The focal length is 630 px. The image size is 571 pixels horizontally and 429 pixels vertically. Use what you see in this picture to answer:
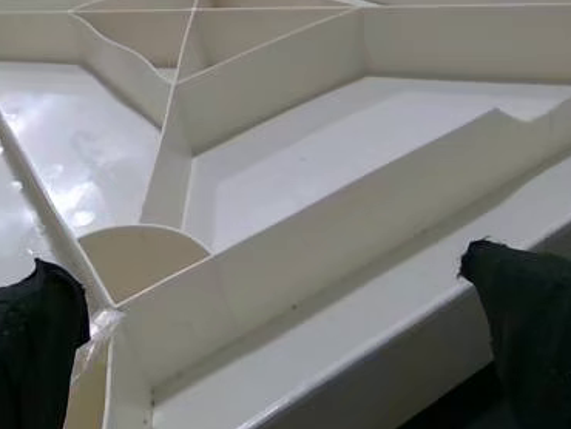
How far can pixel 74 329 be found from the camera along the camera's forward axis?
0.315 feet

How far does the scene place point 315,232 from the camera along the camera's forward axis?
0.168m

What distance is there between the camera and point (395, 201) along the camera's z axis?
6.93 inches

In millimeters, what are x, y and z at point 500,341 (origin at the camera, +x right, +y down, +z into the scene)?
(32, 19, 96)

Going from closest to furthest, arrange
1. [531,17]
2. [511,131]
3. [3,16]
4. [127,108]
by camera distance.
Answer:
[511,131], [531,17], [127,108], [3,16]

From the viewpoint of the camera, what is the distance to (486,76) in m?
0.272

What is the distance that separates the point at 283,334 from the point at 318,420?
2.04 inches

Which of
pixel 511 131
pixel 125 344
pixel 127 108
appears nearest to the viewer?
pixel 125 344

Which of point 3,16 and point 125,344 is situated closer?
point 125,344

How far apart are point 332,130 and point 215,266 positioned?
131mm

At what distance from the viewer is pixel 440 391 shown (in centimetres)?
14.5

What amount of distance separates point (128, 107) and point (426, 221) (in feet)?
0.636

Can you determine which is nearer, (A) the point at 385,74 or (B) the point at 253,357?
(B) the point at 253,357

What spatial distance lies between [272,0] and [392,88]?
11.3 cm

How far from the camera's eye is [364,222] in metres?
0.174

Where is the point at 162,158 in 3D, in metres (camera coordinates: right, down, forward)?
(-0.046, -0.021, 0.231)

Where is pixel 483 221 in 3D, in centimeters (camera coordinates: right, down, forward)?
(5.5, 0.2, 18.0)

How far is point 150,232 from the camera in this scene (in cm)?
16.6

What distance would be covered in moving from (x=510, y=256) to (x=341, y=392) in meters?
0.040

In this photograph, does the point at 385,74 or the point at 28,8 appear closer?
the point at 385,74

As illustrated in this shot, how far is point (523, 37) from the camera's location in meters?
0.252

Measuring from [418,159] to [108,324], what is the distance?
0.304ft

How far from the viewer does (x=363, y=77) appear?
301mm
